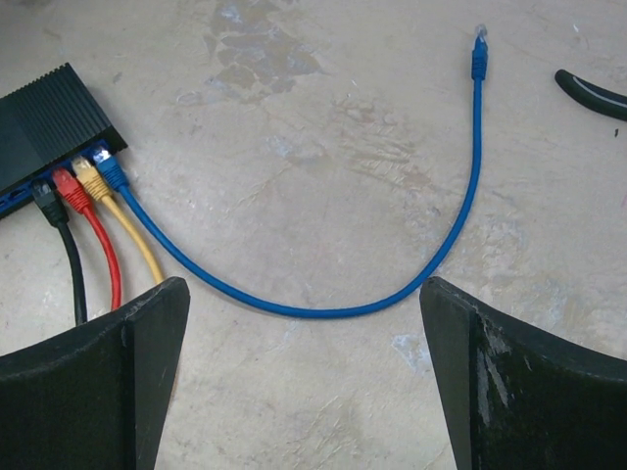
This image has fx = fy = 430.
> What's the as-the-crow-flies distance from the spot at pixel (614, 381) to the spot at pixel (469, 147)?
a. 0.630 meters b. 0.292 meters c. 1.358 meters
b. 0.292 meters
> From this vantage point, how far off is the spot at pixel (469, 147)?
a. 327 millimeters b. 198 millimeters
a. 327 millimeters
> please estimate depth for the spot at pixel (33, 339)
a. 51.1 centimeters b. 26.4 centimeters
b. 26.4 centimeters
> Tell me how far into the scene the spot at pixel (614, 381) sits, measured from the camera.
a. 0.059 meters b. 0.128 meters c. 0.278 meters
a. 0.059 meters
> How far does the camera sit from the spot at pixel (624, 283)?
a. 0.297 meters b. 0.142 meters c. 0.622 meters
a. 0.297 meters
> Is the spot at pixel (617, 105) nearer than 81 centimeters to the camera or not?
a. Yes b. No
a. Yes
